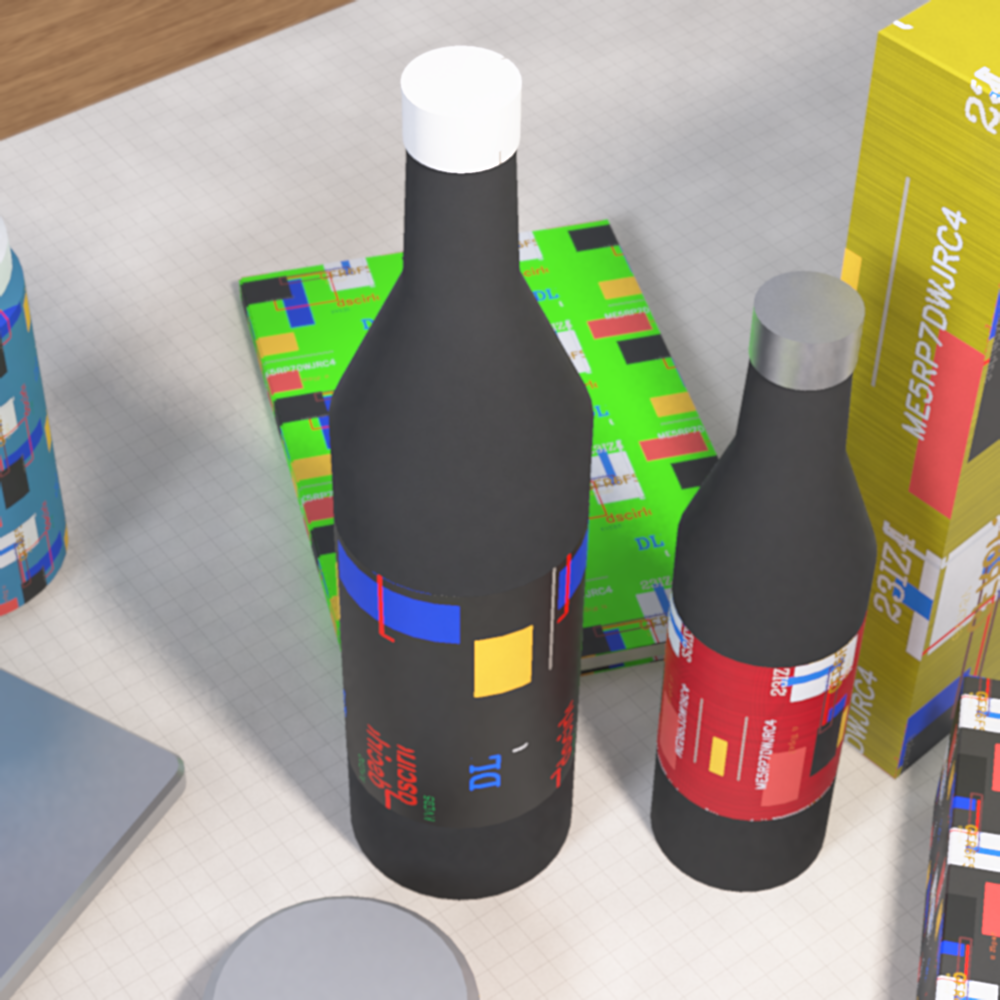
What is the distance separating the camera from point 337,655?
0.86 meters

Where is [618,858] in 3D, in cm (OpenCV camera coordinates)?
(4.0, 12.0, 79.7)

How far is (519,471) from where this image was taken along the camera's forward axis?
65.1cm

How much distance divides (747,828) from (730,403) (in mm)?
239

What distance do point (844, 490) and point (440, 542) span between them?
118mm

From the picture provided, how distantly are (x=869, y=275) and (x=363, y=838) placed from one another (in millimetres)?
253

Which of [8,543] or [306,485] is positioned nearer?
[8,543]

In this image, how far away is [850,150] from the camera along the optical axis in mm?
1070

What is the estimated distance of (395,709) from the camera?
721mm

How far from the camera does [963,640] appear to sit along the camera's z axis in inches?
31.23

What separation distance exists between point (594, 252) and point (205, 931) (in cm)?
36.0

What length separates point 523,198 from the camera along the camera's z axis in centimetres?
104.3

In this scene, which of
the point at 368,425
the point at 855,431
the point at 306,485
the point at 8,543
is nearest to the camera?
the point at 368,425

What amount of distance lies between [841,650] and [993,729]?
0.233 ft

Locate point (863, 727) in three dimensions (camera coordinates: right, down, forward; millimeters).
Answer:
(125, 78, 819)

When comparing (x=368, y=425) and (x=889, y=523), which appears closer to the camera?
(x=368, y=425)

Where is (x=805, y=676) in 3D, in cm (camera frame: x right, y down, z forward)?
(9.1, 5.3, 71.0)

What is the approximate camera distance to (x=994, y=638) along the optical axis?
0.81 m

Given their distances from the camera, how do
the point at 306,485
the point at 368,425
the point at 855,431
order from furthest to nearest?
1. the point at 306,485
2. the point at 855,431
3. the point at 368,425

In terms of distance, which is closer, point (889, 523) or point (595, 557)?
point (889, 523)

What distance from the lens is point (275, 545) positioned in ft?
2.94

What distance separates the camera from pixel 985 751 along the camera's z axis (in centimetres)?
74.3

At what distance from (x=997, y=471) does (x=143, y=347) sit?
0.39m
